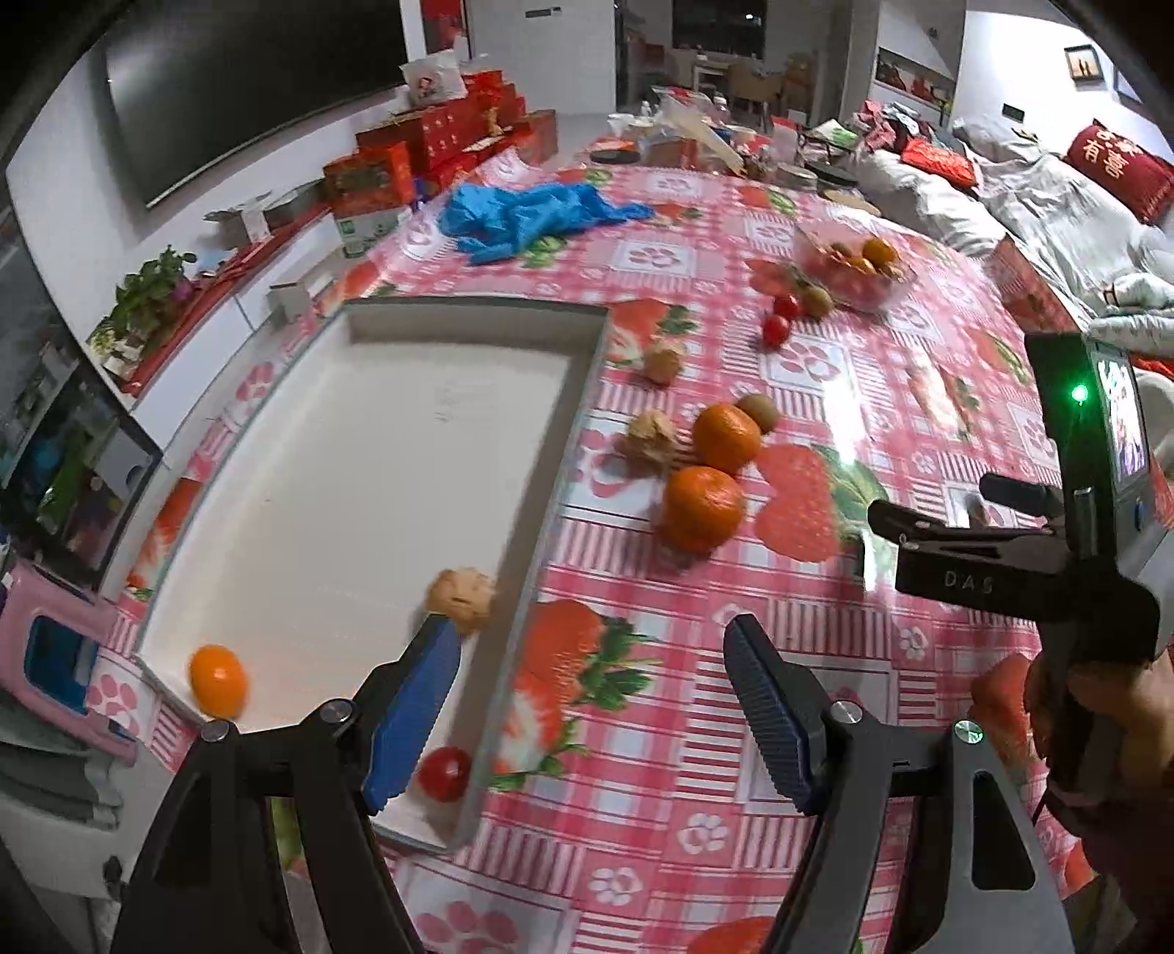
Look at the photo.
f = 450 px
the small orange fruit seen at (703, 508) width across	4 centimetres
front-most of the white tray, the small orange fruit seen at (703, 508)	the small orange fruit
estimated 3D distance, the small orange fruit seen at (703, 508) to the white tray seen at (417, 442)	16 centimetres
